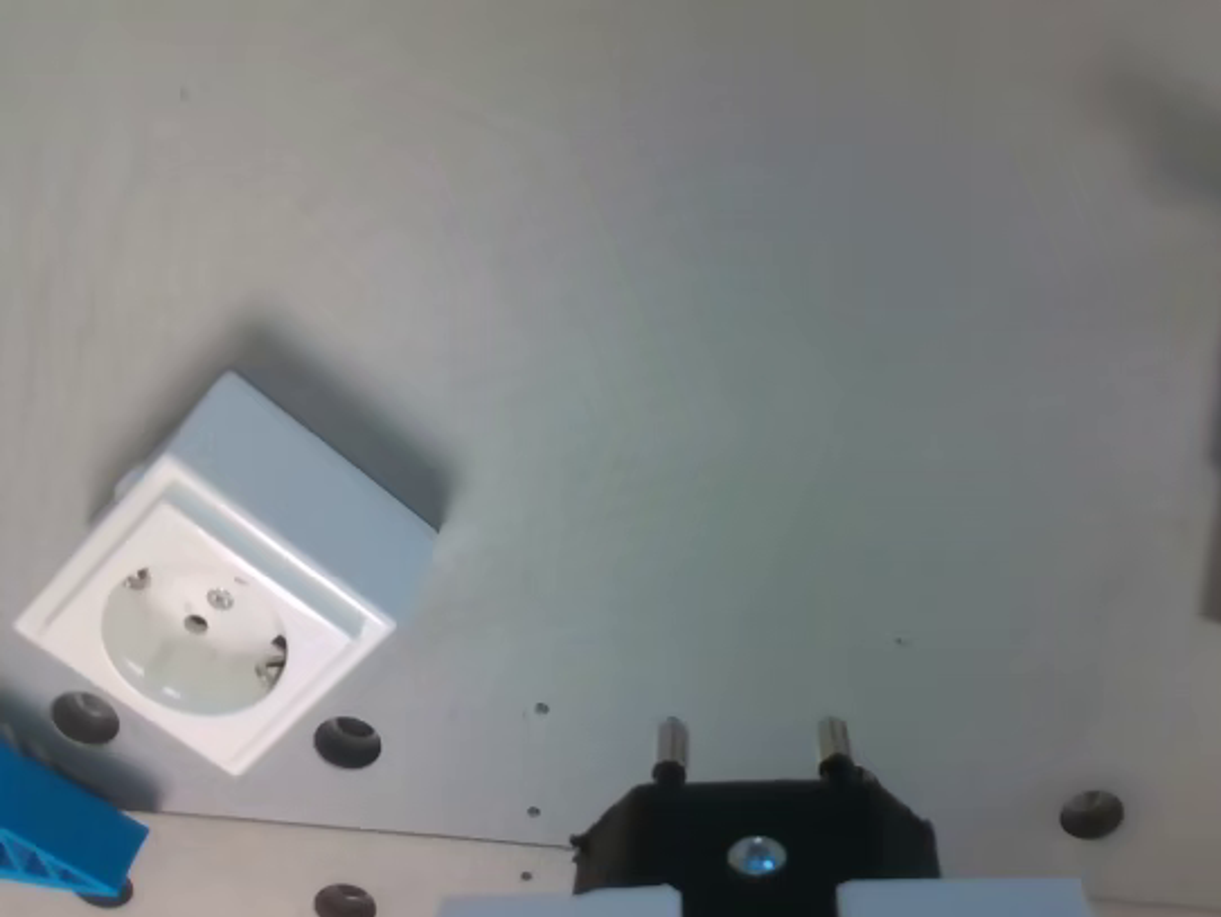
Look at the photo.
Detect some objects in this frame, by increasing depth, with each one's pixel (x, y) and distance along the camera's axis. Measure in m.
white power socket: [230, 580]; 0.318 m
blue plastic part: [55, 834]; 0.369 m

